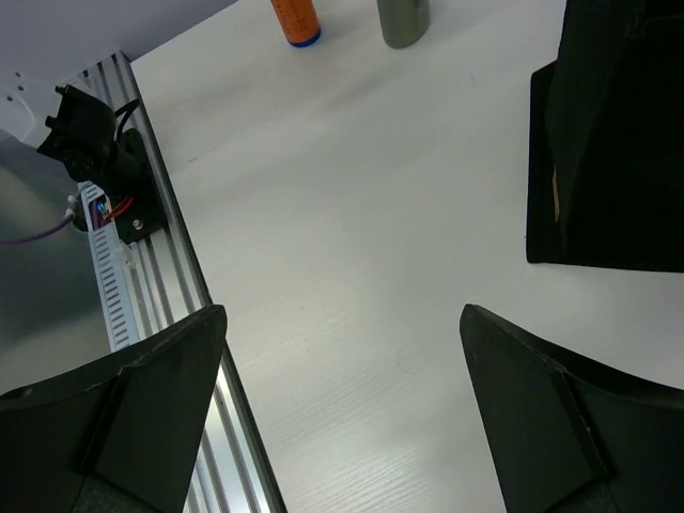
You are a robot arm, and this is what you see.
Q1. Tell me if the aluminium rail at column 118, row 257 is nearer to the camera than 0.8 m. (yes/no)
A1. yes

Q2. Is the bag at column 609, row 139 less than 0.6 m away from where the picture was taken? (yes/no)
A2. yes

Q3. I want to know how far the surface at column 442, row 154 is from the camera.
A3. about 0.510 m

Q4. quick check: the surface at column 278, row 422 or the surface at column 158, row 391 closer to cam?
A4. the surface at column 158, row 391

